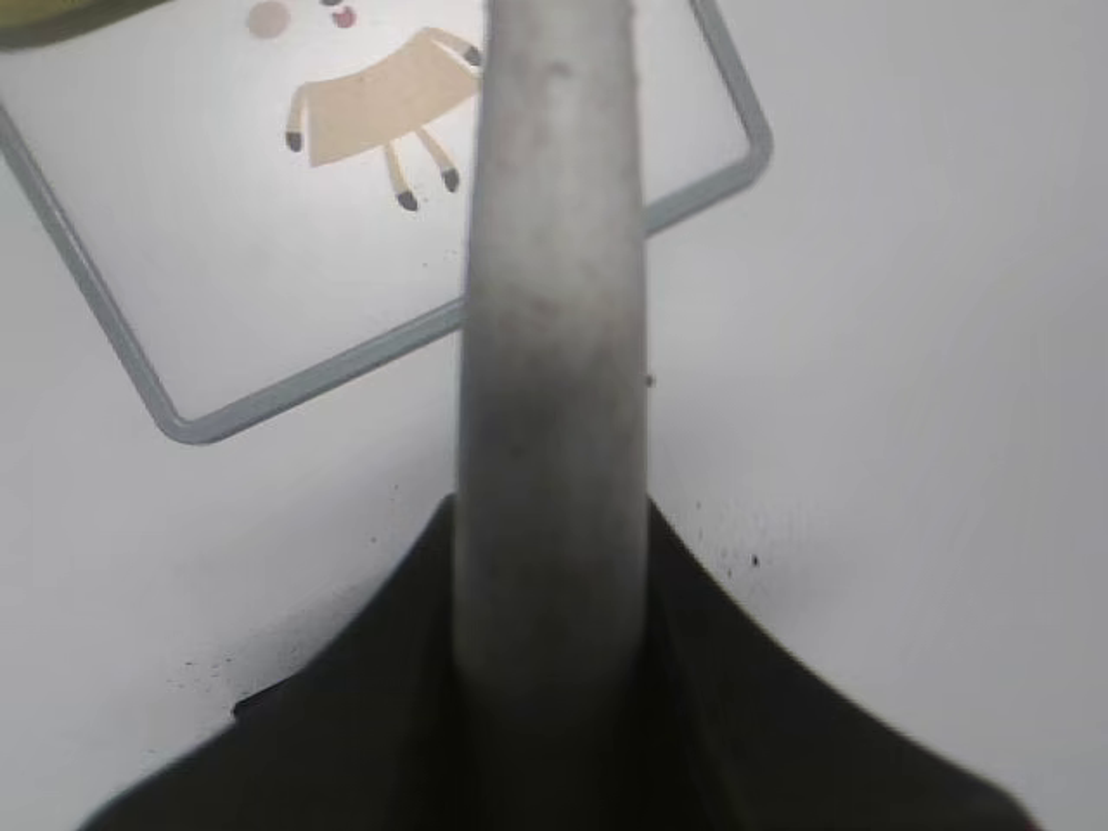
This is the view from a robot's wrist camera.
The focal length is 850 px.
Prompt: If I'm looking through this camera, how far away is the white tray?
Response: Roughly 277 mm.

